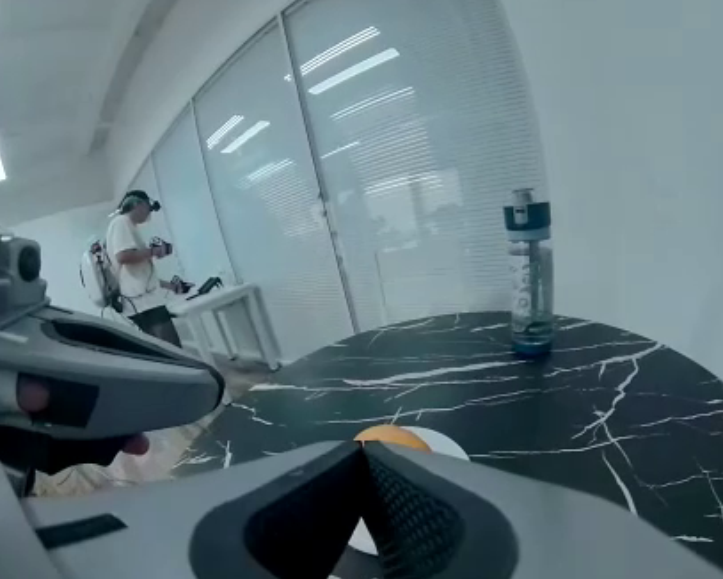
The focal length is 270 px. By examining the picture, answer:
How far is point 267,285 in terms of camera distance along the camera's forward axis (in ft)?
6.570

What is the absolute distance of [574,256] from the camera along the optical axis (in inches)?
35.68

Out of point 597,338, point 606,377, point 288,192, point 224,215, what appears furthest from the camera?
point 224,215

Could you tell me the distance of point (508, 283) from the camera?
42.82 inches

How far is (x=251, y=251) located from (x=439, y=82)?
1652mm

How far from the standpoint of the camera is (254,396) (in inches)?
18.40

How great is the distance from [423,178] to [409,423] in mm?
1131

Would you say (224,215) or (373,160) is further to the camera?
(224,215)

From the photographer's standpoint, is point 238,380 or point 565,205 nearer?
point 565,205

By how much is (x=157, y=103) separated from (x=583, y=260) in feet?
12.270

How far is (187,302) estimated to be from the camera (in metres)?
1.832

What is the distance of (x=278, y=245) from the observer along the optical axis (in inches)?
71.67

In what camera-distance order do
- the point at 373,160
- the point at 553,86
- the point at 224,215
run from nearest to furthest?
the point at 553,86 → the point at 373,160 → the point at 224,215

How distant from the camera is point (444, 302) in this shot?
3.651 ft

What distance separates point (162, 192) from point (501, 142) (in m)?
3.187

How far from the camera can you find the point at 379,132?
1231mm

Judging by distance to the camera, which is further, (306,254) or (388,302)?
(306,254)

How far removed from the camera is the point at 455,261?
107.2 centimetres

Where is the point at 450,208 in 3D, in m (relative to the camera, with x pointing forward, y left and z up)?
(1.159, -0.398, 0.369)

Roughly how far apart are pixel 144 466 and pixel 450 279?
202.7 centimetres

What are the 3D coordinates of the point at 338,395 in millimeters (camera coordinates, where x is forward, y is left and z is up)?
(420, 39, -174)

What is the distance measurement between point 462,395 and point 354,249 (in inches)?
48.39

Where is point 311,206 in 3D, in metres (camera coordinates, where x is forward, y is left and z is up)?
(1.576, 0.298, 0.497)
